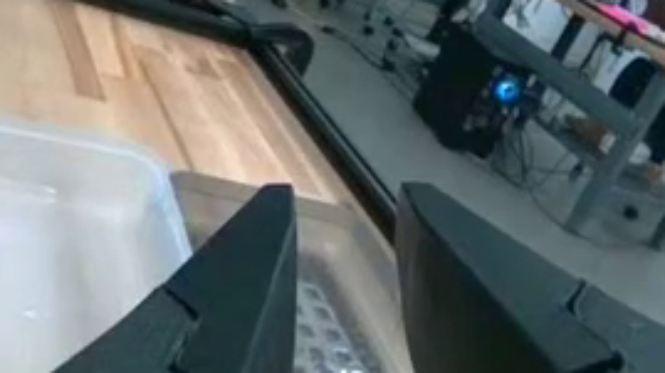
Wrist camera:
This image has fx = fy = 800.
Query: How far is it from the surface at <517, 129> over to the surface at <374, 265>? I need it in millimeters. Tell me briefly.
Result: Estimated: 3262 mm.
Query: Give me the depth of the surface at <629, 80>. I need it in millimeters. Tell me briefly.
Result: That's 3260 mm.
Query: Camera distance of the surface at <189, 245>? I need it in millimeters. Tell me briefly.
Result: About 410 mm from the camera.
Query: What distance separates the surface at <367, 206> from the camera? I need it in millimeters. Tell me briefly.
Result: 573 mm, roughly.
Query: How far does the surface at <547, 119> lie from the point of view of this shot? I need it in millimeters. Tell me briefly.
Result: It's about 3694 mm away.
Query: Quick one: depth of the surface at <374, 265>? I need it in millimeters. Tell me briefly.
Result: Roughly 478 mm.
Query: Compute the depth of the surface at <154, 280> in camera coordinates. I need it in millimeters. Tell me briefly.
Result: Approximately 371 mm.
